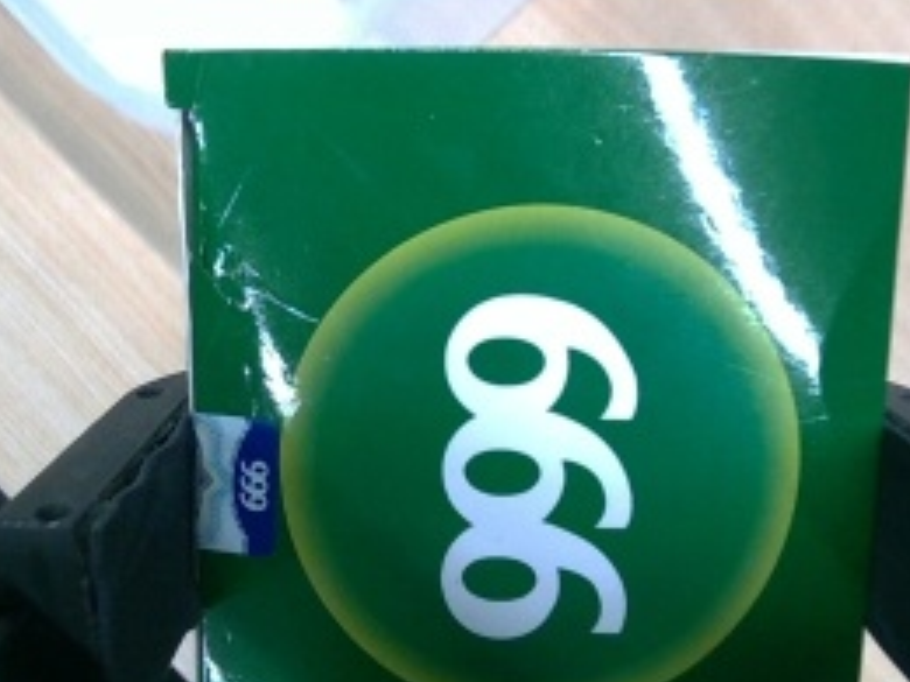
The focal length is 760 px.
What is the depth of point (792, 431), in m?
0.077
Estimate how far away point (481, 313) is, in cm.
7.6
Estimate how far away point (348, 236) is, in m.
0.076
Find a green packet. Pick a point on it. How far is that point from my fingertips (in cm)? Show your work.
Where the fingertips would meet: at (506, 404), depth ≈ 11.2 cm
Green packet: at (544, 250), depth ≈ 7.5 cm
Ahead = object depth - fingertip depth = 7.5 - 11.2 = -3.7 cm
Right of the fingertips ≈ 0.1 cm
Down from the fingertips ≈ -1.7 cm
Straight-line distance = sqrt(ahead^2 + right^2 + down^2) = sqrt((-3.7)^2 + 0.1^2 + (-1.7)^2) = 4.1 cm
